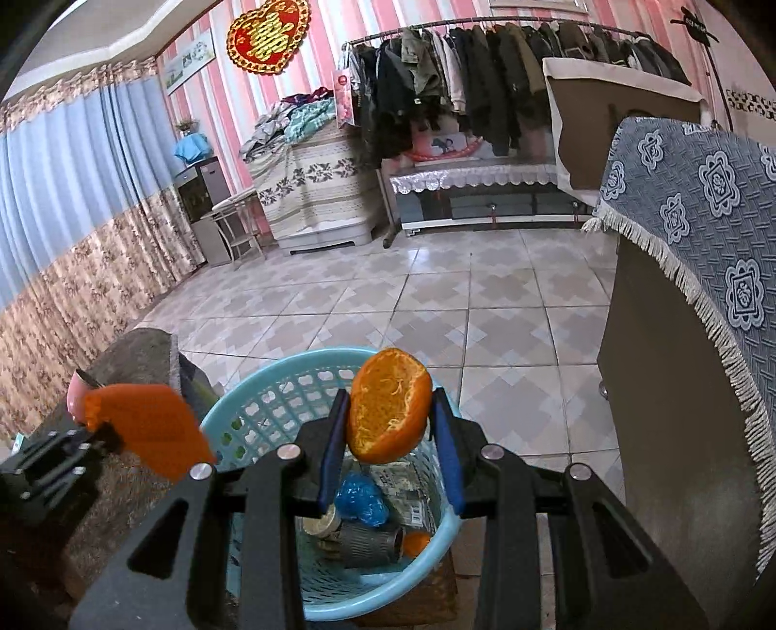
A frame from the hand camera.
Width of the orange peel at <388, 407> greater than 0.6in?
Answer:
Yes
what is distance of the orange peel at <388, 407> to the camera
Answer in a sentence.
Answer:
From the viewpoint of this photo, the orange peel at <388, 407> is 10.2cm away.
